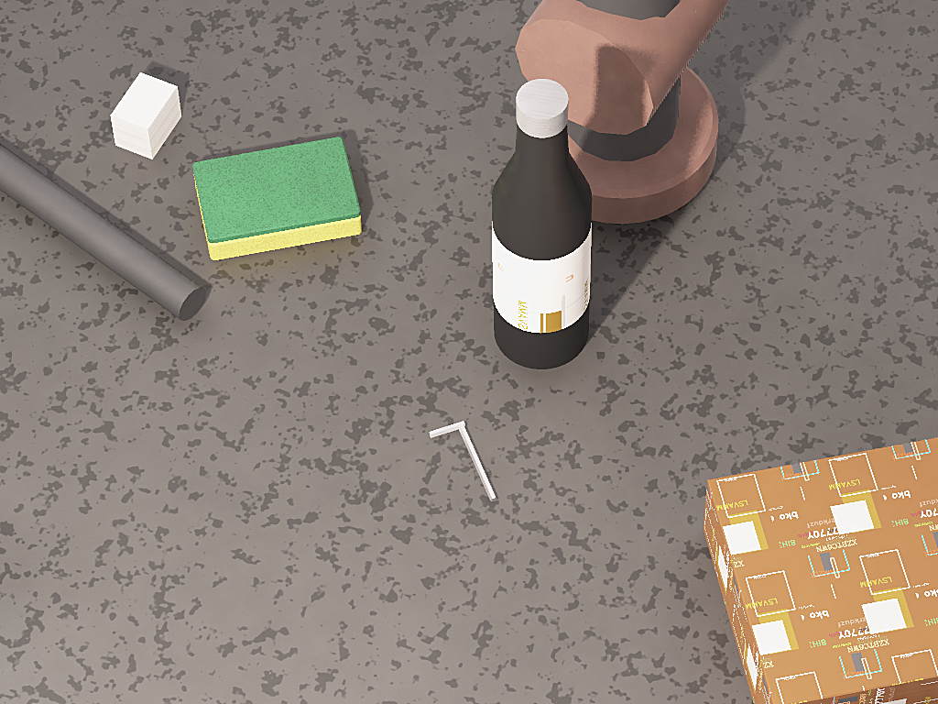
The estimated depth of the sponge at <277, 198> from the camera is 2.1 meters.
Between the spot at <569, 161> and the spot at <836, 690>, the distance is 0.3 meters.
Measured in 3D, the distance from the bottle at <541, 237> to the sponge at <277, 198> is 0.2 meters.
Along the camera's viewing axis, the hex key at <472, 453> is 2.0 meters out.
